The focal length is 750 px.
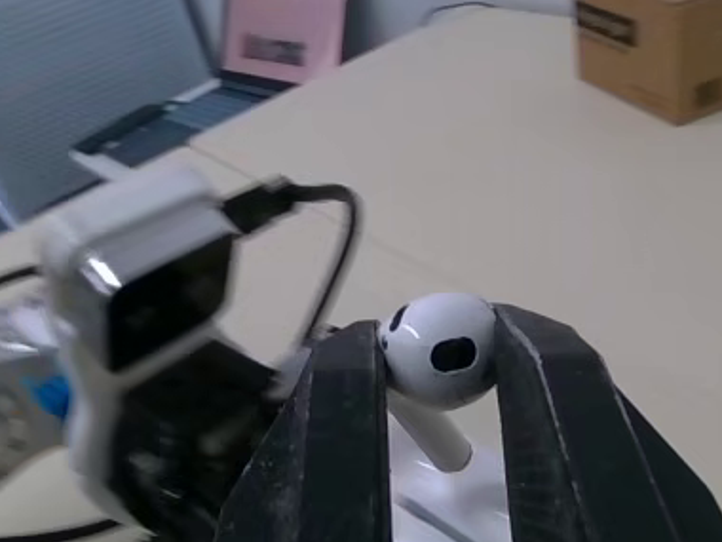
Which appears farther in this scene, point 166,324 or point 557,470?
point 166,324

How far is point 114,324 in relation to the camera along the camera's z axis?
0.623ft

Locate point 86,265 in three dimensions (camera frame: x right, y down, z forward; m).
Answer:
(-0.067, -0.001, 0.184)

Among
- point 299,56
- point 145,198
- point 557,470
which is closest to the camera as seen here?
point 557,470

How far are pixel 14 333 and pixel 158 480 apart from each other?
9.8 cm

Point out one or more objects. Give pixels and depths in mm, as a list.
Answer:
- white earbud (441, 345): 96 mm

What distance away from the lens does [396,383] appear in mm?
95

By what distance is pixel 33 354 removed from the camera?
25.9cm

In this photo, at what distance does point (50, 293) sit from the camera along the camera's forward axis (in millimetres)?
203

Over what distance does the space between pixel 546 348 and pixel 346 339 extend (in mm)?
23

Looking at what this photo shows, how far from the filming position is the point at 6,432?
0.260 metres

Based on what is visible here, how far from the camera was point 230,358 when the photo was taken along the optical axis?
230mm

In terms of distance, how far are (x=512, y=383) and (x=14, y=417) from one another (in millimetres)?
226

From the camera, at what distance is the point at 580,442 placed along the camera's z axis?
2.69 inches

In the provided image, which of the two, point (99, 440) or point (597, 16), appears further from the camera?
point (597, 16)

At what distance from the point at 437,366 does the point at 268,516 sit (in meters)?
0.036

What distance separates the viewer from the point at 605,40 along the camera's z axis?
1.899ft

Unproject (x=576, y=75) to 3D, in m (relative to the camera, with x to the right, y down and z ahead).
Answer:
(0.188, -0.171, 0.641)
